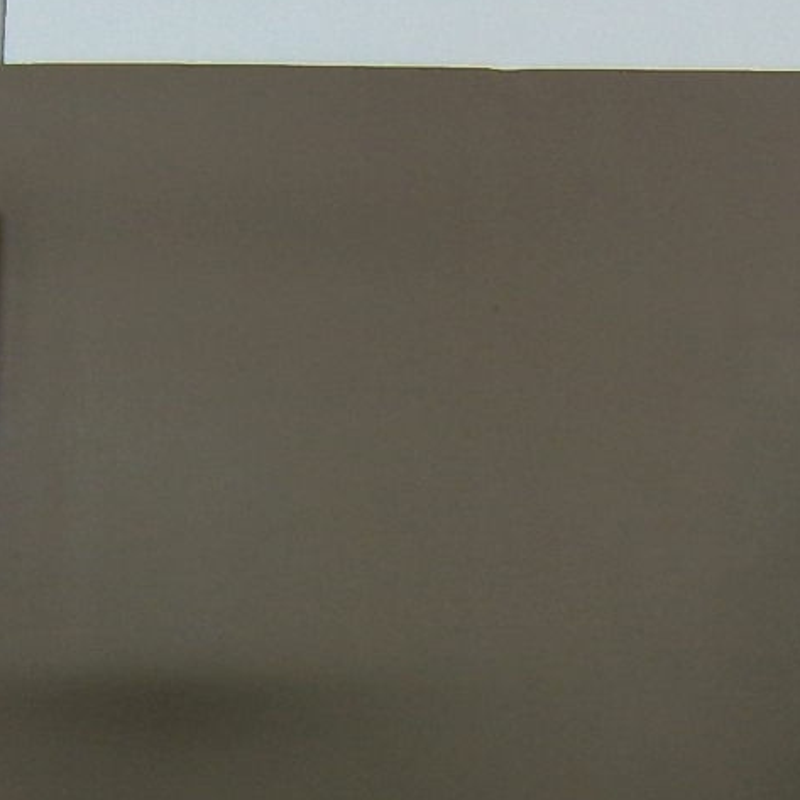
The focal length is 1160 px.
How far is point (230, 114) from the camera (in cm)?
89.3
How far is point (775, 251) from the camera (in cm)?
88.6
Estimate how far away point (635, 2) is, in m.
0.91
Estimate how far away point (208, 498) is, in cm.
86.9
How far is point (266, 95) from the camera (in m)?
0.90
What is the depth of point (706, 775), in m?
0.84
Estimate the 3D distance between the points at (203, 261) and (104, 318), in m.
0.09
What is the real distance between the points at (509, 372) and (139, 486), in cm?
29.2
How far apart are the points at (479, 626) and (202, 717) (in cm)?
21.3
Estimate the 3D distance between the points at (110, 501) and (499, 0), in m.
0.50
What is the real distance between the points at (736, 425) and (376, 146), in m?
0.35
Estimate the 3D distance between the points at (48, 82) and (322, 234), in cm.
24.4
